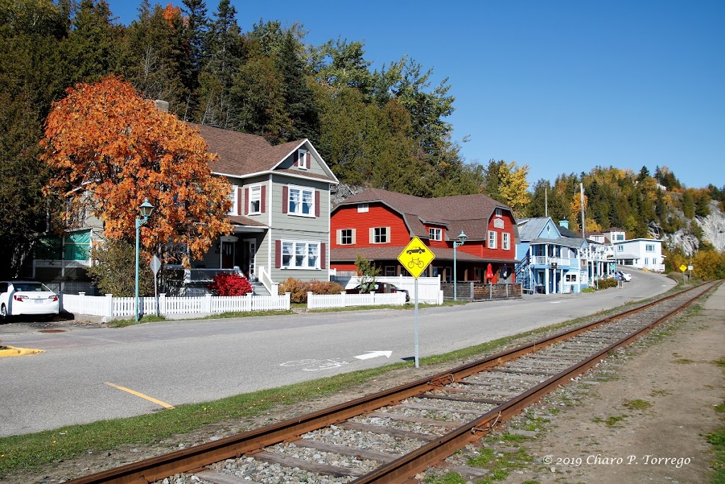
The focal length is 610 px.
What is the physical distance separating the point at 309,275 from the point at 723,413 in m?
28.3

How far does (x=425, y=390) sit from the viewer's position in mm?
10312

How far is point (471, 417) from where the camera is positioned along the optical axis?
8.59 m

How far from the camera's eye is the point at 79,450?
7039mm

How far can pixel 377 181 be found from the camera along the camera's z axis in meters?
66.2

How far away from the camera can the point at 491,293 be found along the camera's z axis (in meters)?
43.5

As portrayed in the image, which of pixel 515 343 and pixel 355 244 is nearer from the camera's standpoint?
pixel 515 343

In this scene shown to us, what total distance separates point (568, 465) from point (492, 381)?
4.82m

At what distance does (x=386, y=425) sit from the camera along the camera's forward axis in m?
8.10

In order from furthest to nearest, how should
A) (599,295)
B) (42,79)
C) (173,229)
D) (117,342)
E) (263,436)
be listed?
1. (599,295)
2. (42,79)
3. (173,229)
4. (117,342)
5. (263,436)

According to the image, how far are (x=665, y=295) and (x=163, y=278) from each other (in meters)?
43.3

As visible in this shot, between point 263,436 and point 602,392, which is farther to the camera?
point 602,392

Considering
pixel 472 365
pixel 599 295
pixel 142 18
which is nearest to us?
pixel 472 365

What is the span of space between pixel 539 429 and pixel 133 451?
501cm

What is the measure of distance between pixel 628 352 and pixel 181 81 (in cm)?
5873

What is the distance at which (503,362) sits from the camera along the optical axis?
45.1ft

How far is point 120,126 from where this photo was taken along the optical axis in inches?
1031

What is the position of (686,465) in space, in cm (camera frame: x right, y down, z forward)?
(349, 241, 662)

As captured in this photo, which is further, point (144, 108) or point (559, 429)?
point (144, 108)

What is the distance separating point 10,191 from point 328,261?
17.4 metres

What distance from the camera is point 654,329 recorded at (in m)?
21.5

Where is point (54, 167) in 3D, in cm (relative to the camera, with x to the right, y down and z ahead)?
(-1460, -352, 2909)

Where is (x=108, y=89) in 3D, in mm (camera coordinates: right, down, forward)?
(-11886, -7128, 28766)
